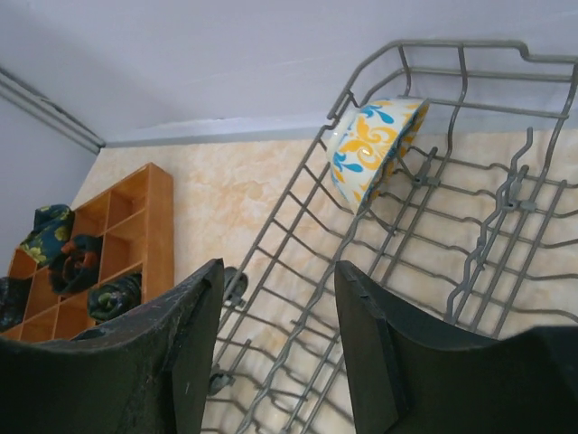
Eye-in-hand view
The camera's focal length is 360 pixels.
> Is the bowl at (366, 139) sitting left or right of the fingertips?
Right
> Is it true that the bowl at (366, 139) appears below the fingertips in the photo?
No
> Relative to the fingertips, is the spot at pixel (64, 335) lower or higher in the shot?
Lower
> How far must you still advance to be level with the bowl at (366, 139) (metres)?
Roughly 0.145 metres
